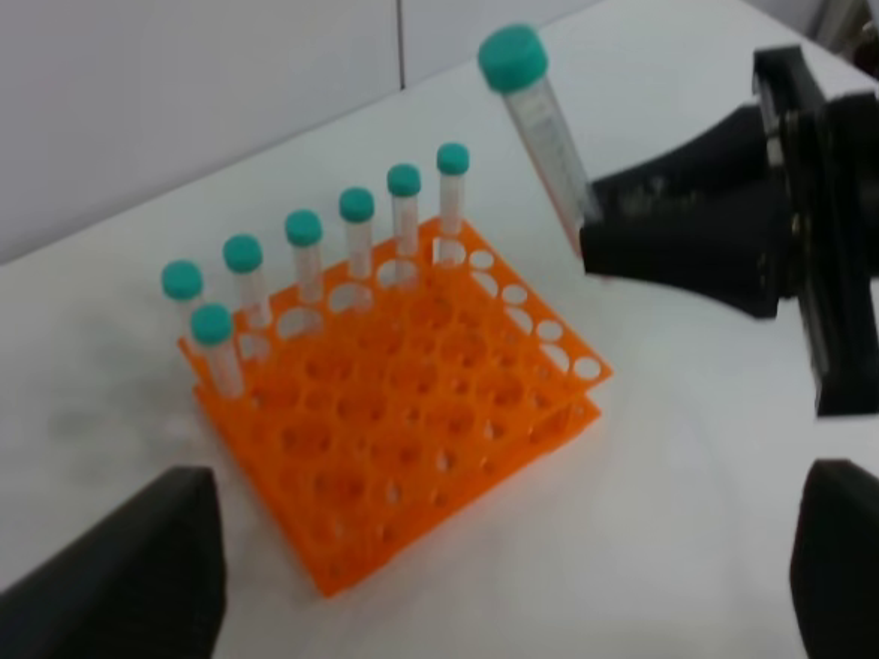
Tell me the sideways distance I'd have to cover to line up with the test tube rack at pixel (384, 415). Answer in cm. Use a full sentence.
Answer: The side-to-side move that centers the gripper on the test tube rack at pixel (384, 415) is 6.1 cm to the left.
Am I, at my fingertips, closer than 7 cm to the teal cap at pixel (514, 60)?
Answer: no
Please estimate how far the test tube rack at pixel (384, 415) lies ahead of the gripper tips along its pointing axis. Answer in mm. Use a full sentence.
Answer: For the fingertips to be even with the test tube rack at pixel (384, 415), the arm must advance 359 mm.
